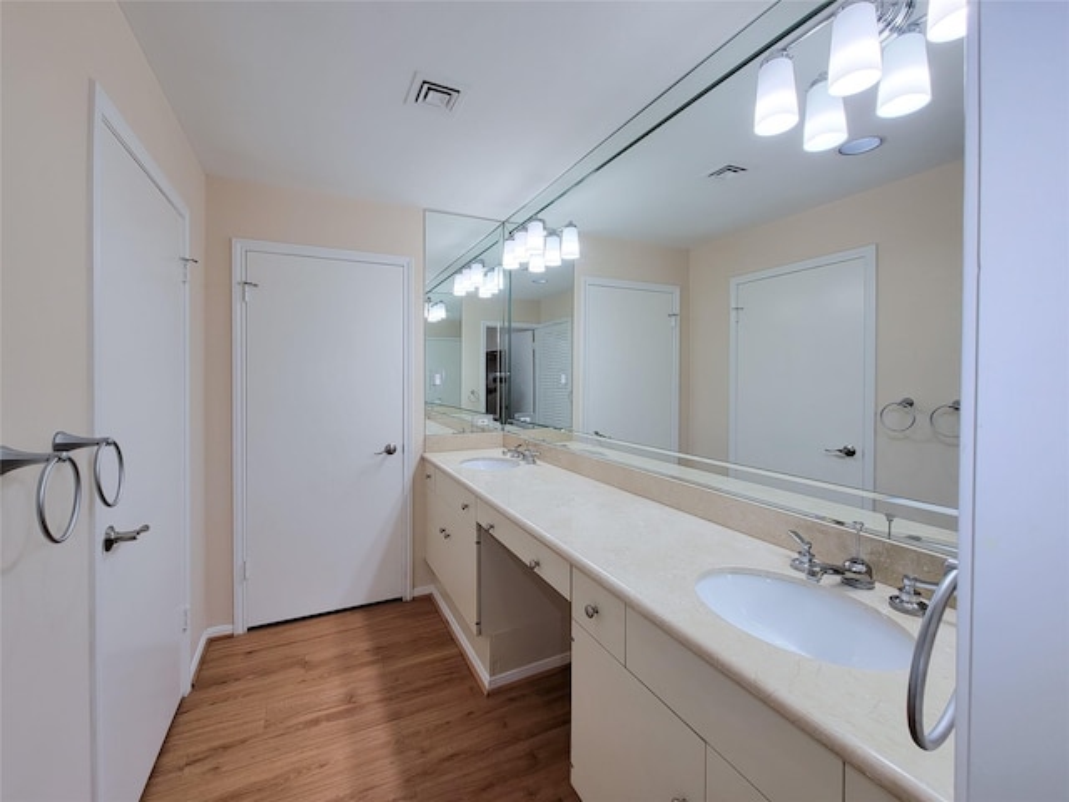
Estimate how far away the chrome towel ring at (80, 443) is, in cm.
96.9
